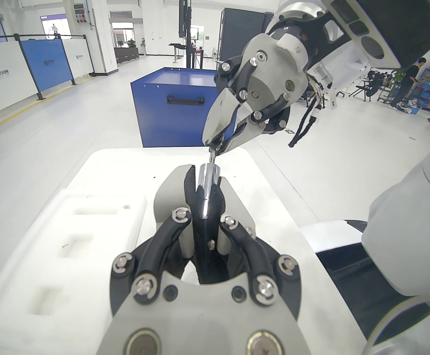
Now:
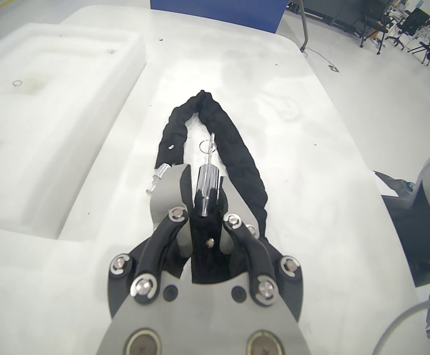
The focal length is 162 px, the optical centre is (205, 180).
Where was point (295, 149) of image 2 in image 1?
hidden
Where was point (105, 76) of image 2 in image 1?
[128, 234]
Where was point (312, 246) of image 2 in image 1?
hidden
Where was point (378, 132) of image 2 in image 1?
[347, 174]
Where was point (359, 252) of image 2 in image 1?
[313, 326]
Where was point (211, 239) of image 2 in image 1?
moved
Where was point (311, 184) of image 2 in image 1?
hidden
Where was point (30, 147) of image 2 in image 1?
[92, 301]
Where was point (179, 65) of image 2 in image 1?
hidden
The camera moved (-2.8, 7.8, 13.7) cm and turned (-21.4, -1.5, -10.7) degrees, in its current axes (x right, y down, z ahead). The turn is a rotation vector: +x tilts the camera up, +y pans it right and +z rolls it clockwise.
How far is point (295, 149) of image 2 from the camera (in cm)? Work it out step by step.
Match in image 1: hidden, so can't triangulate
Depth ≈ 22.7 cm
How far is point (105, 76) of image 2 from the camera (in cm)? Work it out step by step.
Match in image 1: (128, 234)
Lens distortion: too large to triangulate
Depth ≈ 17.8 cm
